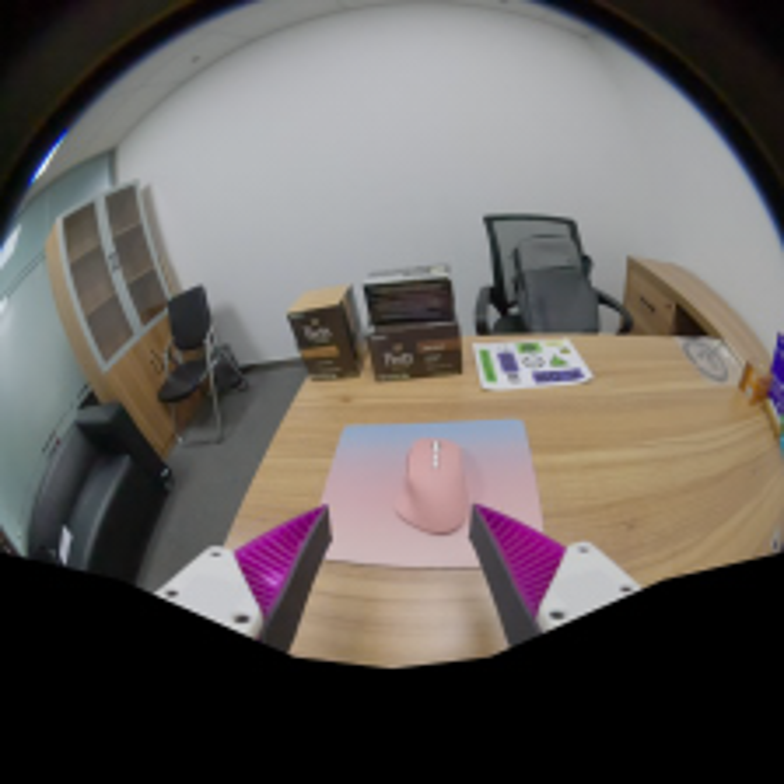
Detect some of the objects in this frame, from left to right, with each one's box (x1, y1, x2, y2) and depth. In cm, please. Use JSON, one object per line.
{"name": "black office chair", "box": [158, 287, 248, 444], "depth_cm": 161.1}
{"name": "brown cardboard box", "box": [287, 287, 364, 382], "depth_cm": 50.1}
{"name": "pink blue mouse pad", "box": [322, 420, 542, 567], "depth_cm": 39.4}
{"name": "brown cardboard box", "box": [368, 322, 462, 382], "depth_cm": 48.7}
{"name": "pink computer mouse", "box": [396, 438, 469, 536], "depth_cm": 30.9}
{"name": "sticker sheet", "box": [472, 340, 592, 392], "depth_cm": 50.2}
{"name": "black office chair", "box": [476, 214, 634, 336], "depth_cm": 98.3}

